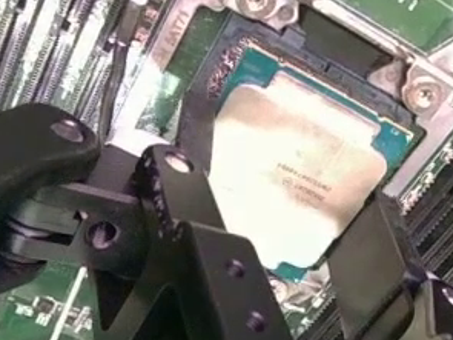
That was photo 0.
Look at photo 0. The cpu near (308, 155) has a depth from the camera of 148 mm.
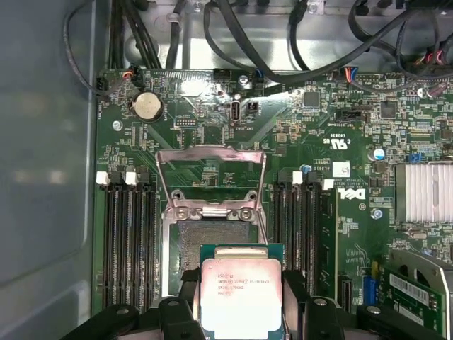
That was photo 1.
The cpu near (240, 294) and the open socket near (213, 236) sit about 66 mm from each other.
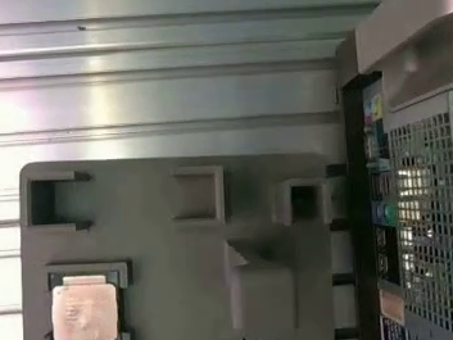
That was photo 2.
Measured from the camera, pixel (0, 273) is 354 mm away.
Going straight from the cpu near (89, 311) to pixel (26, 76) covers 172 mm.
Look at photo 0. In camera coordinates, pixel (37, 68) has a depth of 149 mm.
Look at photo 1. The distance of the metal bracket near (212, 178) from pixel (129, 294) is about 106 mm.
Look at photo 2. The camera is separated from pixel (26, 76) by 362 mm.
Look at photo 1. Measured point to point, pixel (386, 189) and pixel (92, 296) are 235 mm apart.
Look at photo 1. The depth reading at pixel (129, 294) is 207 mm.
